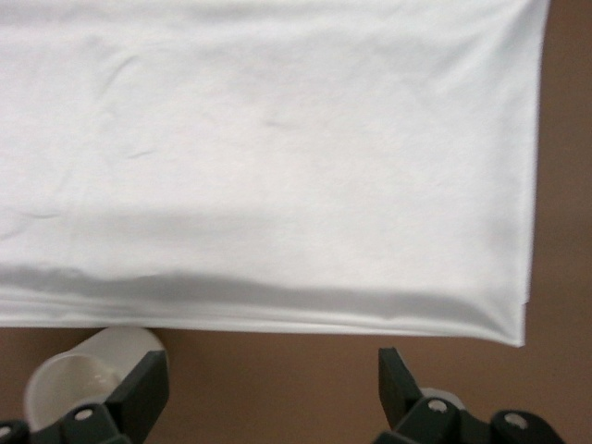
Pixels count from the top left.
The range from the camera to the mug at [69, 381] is 328 millimeters.
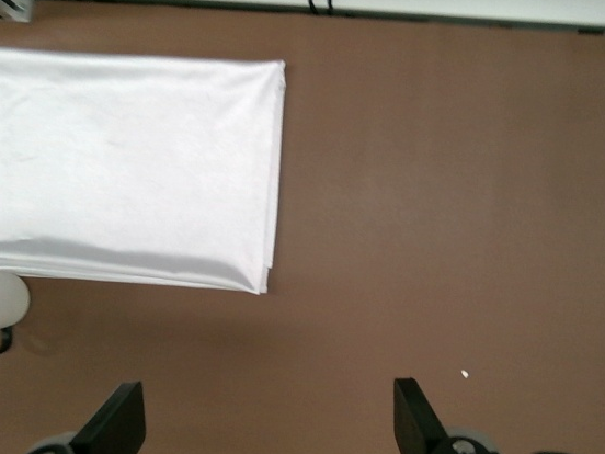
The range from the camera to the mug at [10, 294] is 616 millimeters.
